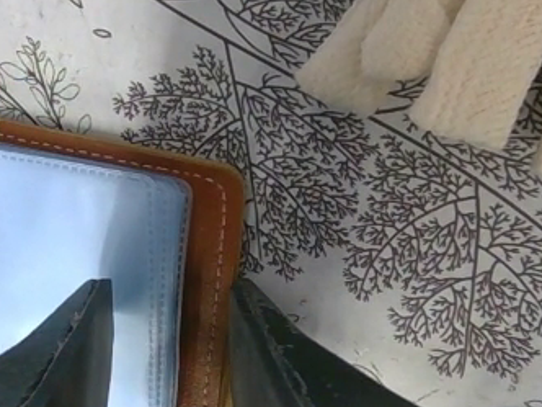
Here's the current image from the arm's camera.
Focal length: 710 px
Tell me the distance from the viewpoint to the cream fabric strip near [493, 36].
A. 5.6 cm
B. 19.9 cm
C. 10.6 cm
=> C
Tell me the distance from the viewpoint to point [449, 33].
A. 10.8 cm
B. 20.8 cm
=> A
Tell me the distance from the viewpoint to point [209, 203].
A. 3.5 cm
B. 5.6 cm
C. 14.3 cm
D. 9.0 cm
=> C
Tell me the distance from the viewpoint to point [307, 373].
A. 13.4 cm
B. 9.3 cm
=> B
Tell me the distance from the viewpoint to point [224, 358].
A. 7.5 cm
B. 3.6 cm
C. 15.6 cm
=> C
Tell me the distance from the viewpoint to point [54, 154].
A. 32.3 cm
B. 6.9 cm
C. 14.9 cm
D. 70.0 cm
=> C
